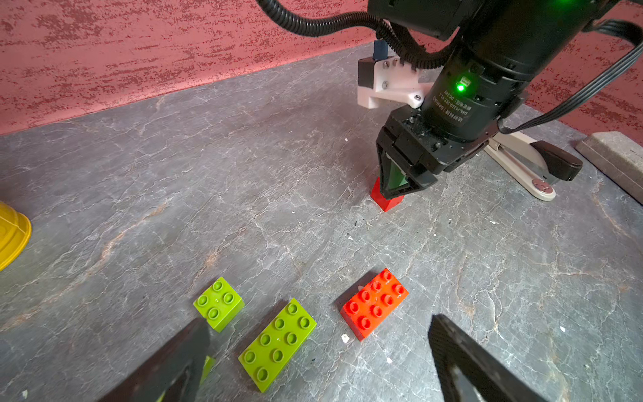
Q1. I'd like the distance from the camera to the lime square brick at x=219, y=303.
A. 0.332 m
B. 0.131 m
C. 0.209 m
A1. C

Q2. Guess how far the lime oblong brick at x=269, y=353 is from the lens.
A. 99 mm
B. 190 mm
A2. B

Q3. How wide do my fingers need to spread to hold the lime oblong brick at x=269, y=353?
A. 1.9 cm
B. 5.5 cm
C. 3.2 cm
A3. C

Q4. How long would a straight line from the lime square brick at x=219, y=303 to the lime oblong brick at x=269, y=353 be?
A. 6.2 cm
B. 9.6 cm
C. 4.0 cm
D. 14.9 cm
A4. A

